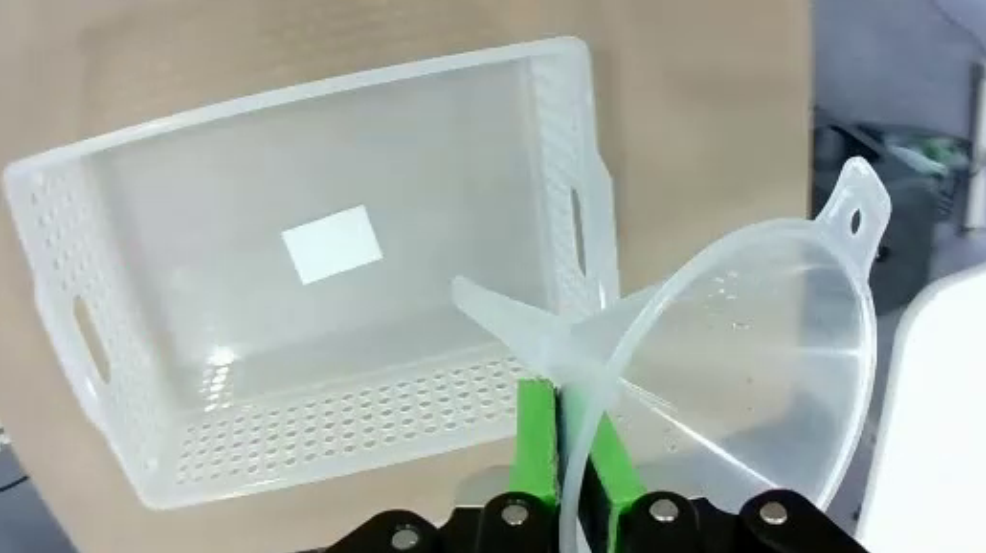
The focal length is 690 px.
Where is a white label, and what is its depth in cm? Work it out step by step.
Location: (334, 243)
Edges: (323, 219), (341, 272)
Span in pixels = √((341 - 323)² + (272 - 219)²) = 56 px
Physical span ≈ 3.3 cm
Distance = focal length × physical span / span in pixels = 690 × 3.3 / 56 = 40.7 cm
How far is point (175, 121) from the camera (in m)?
0.275
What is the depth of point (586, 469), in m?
0.124
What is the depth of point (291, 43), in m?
0.342
